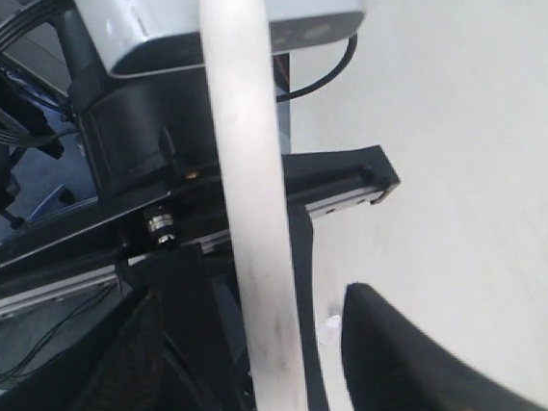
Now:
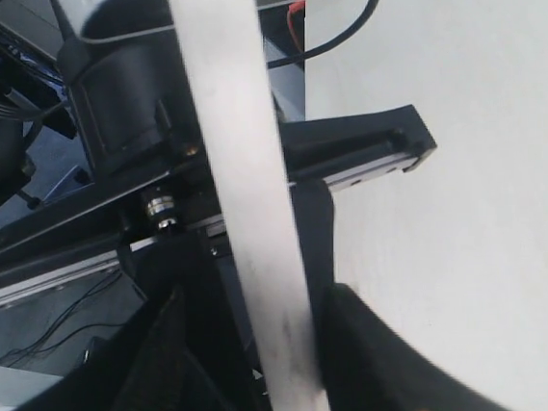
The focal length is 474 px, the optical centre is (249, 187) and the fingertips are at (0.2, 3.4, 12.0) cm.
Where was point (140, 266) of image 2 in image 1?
[140, 276]
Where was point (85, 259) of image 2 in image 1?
[84, 272]
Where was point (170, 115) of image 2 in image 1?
[175, 143]
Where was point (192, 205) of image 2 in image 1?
[188, 224]
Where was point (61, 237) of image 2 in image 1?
[64, 251]
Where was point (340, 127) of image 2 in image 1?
[319, 161]
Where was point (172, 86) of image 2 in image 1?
[180, 117]
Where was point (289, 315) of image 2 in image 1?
[281, 317]
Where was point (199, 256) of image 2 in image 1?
[195, 268]
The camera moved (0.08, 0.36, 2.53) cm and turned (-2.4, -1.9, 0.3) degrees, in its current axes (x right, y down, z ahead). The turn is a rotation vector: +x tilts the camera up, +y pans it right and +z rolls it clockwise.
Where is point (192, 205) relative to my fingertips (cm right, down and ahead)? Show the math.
Match in image 1: (188, 224)
Lens distortion: small
Corrected for the turn = (188, 224) rotated by (2.4, 1.9, -0.3) degrees = (204, 204)
Shift in x = 204 - 192 = 12 px
Pixels from centre = 204 - 249 = -45 px
Depth = (focal length · move right - pixels from centre · move ahead) / shift = (474 · 0.08 - (-45) · 2.53) / 12 = (37.92 - (-113.85)) / 12 = 151.77 / 12 = 12.6 cm
Right of the camera = (x - centre x) · depth / focal length = (192 - 249) · 12.6 / 474 = -1.5 cm
Down from the camera = (y - centre y) · depth / focal length = (205 - 187) · 12.6 / 474 = 0.5 cm
Offset = (right, down, depth) - fingertips = (-1.5, 0.5, 12.6) - (0.2, 3.4, 12.0) = (-1.7, -2.9, 0.6) cm
If I closed now, would that point be between the fingertips? no
